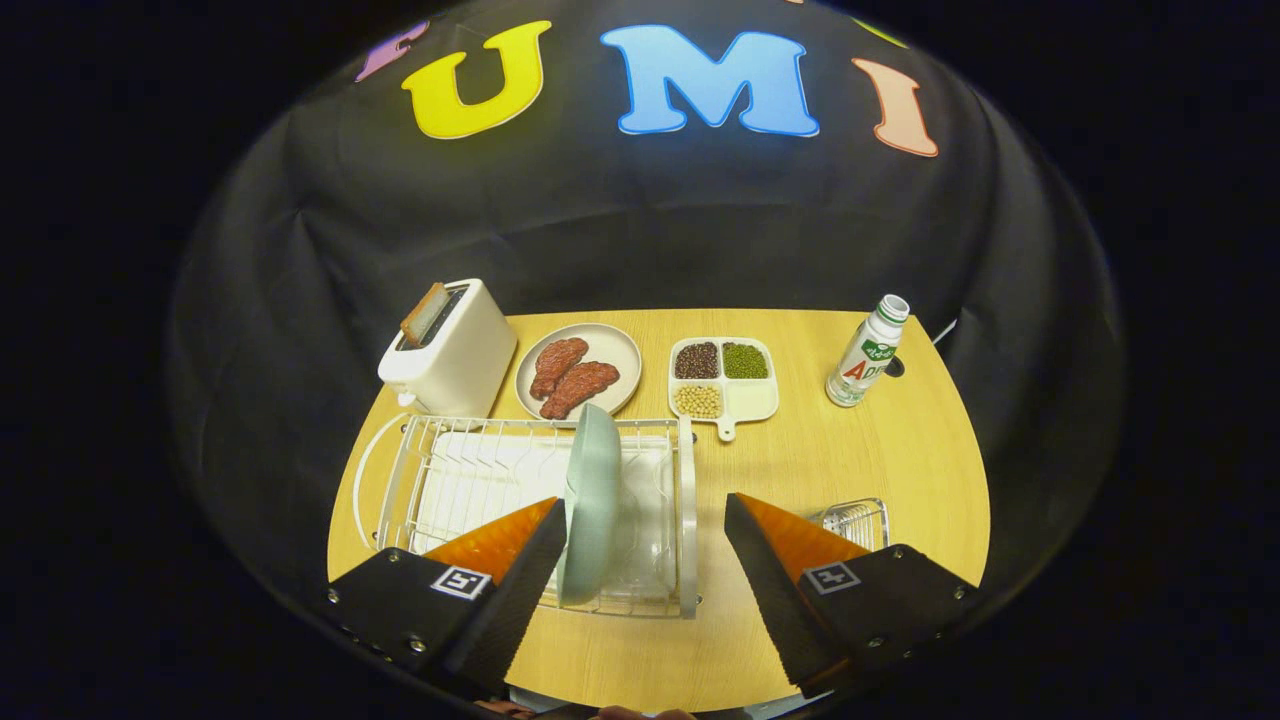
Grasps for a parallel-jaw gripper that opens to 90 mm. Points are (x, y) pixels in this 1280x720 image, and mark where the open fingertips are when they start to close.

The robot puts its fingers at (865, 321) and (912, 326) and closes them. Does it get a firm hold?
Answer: Yes

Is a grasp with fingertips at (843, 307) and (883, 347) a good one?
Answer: No

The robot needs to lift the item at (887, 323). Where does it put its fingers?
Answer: [[863, 311], [908, 336]]

